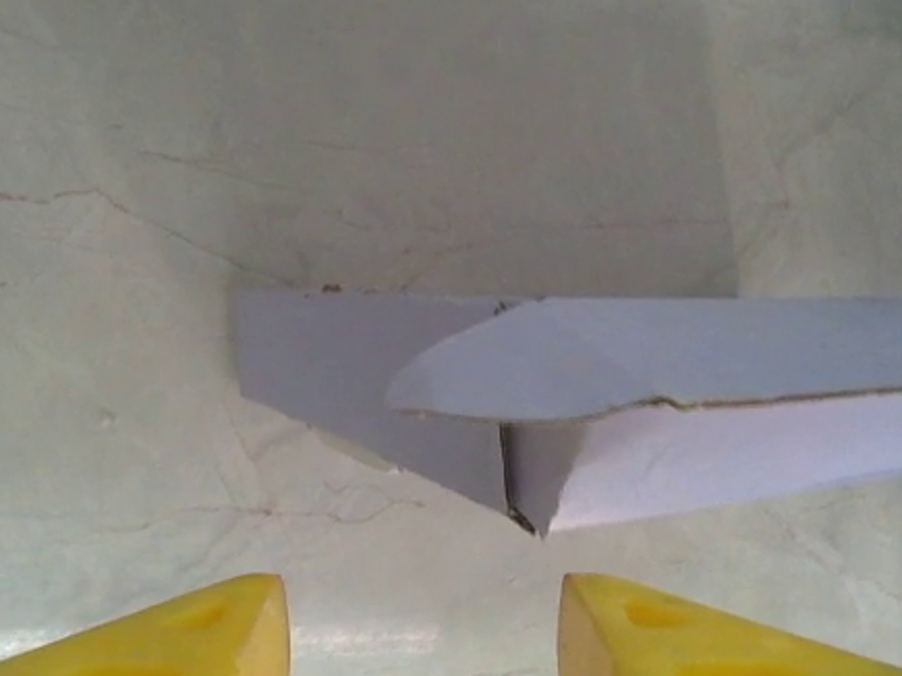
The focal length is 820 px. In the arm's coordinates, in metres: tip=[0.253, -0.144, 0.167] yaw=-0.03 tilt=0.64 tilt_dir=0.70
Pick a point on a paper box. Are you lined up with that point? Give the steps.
Paper box: pixel (565, 411)
Spot straight below the gripper: (156, 418)
Error right in the image ≈ 0.016 m
Error up in the image ≈ 0.023 m
Image right, in the arm's axes = (cos(yaw), sin(yaw)) = (cos(-0.03), sin(-0.03)) = (1.000, -0.030)
Image up, in the arm's axes = (-sin(yaw), cos(yaw)) = (0.030, 1.000)
Move = error right × image right + error up × image up = 0.016 × (1.000, -0.030) + 0.023 × (0.030, 1.000) = (0.017, 0.023) m
Goal = tip + move = (0.253, -0.144) + (0.017, 0.023) = (0.270, -0.121) m
Length of the move = √(0.017² + 0.023²) = 0.029 m
Lined up (within 0.02 m)? 0.029 ≥ 0.02, so no
